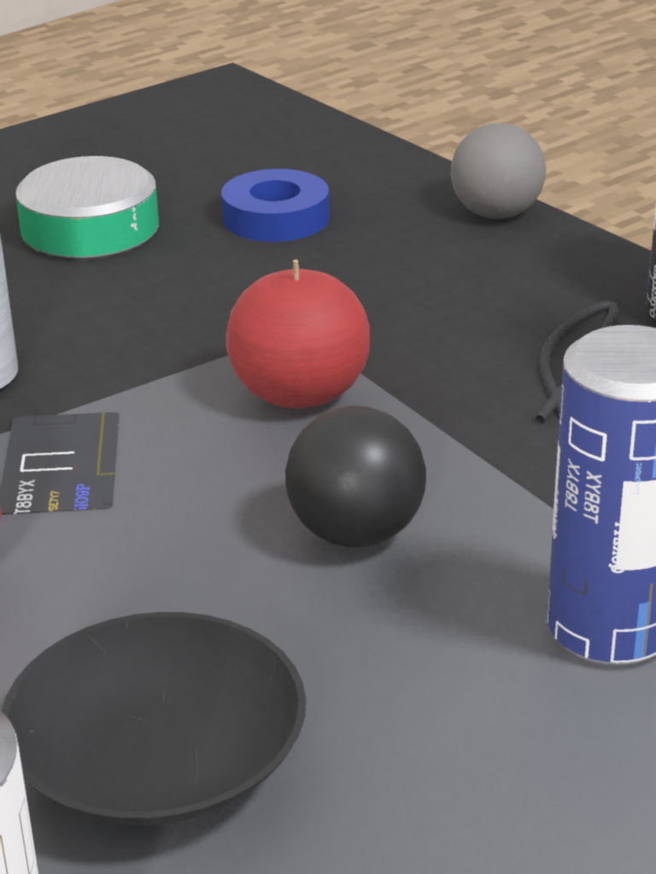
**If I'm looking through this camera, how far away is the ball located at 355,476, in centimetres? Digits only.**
72.2

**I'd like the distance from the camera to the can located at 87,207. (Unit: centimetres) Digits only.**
99.9

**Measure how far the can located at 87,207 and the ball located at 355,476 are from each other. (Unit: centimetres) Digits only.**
35.2

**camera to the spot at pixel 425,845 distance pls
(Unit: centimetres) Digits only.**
60.9

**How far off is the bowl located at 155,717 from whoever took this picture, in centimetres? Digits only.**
66.3

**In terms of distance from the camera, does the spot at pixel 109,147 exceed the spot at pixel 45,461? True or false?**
True.

